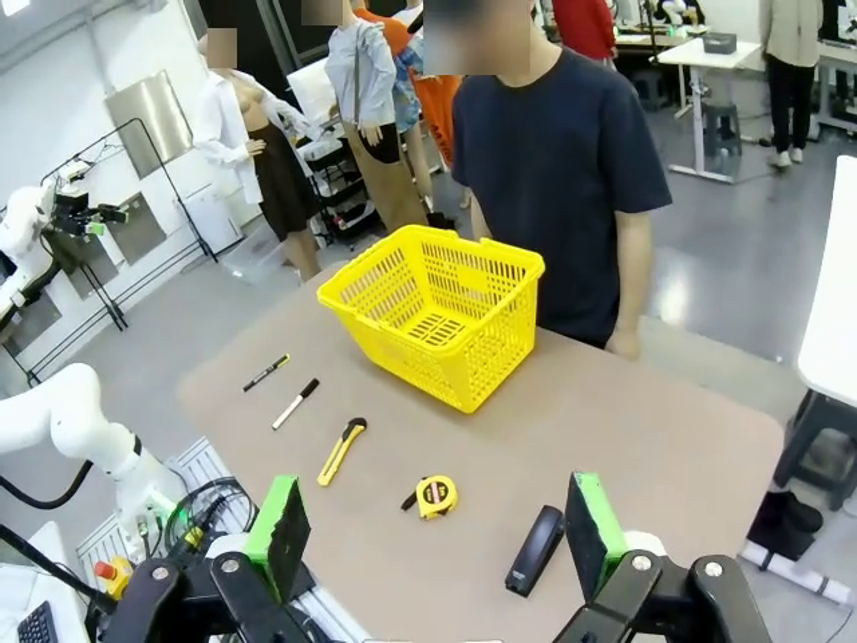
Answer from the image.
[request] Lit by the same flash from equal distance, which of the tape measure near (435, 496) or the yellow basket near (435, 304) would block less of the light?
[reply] The tape measure
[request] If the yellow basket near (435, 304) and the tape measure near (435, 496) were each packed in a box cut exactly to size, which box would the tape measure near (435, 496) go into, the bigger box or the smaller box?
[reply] The smaller box
